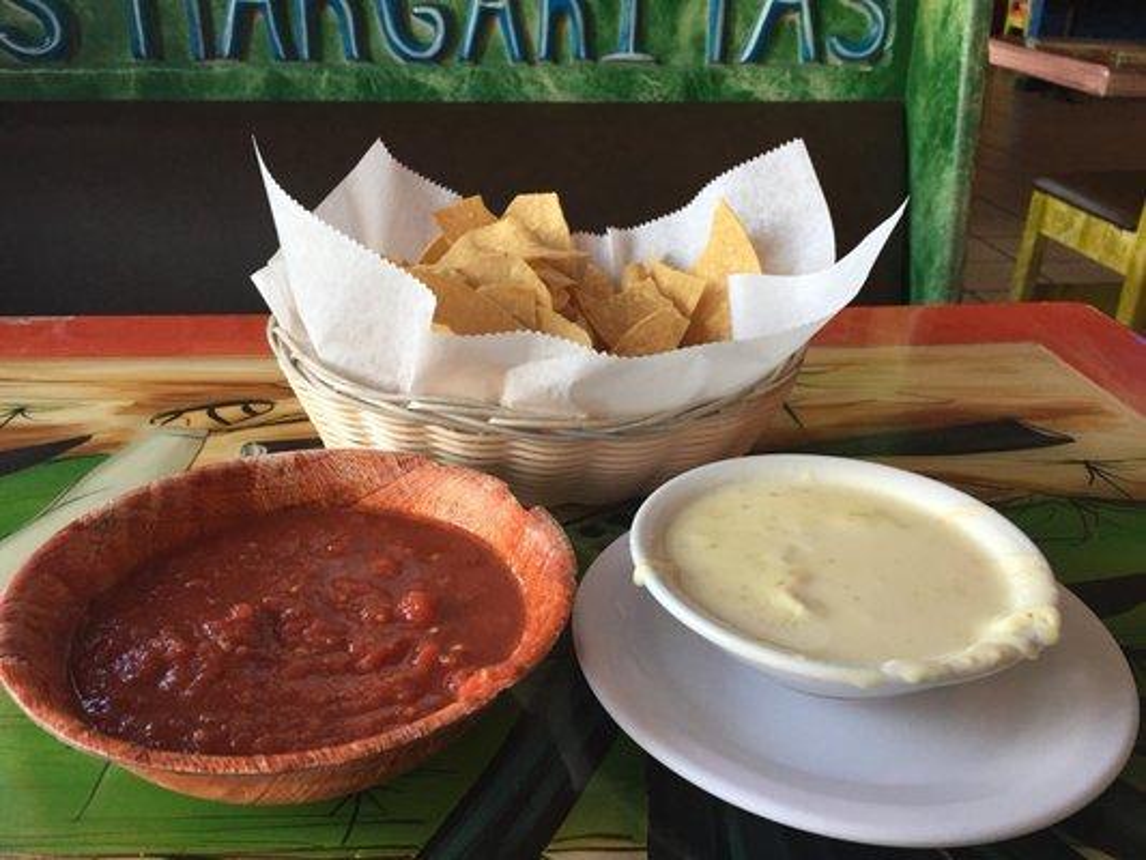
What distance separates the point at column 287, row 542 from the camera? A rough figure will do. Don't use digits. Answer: fifty-nine centimetres
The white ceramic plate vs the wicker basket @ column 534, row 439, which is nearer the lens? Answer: the white ceramic plate
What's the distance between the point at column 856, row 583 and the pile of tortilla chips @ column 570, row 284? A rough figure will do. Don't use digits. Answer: twenty-three centimetres
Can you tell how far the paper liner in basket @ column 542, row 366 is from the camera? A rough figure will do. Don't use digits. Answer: sixty-three centimetres
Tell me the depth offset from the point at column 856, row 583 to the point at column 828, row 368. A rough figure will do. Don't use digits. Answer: twenty-eight centimetres
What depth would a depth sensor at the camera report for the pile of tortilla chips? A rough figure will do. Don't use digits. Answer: seventy-three centimetres
